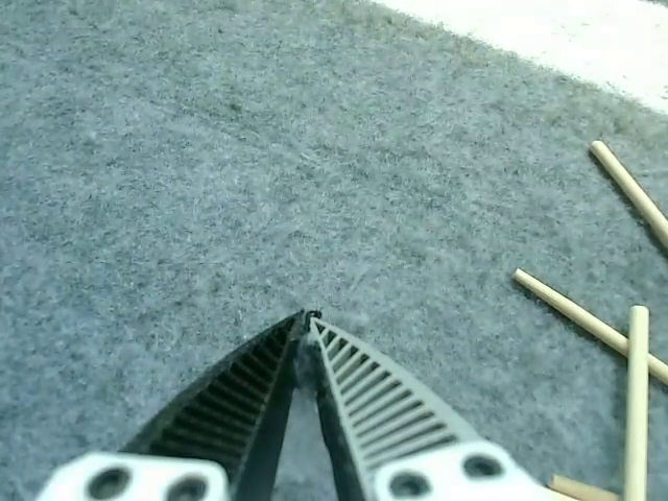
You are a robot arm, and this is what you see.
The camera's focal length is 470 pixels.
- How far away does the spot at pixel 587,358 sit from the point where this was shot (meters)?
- ~0.173 m.
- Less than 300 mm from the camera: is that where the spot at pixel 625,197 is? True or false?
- True.
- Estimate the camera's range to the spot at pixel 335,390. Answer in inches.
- ~3.9 in.
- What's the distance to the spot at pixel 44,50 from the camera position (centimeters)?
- ~22.2 cm.
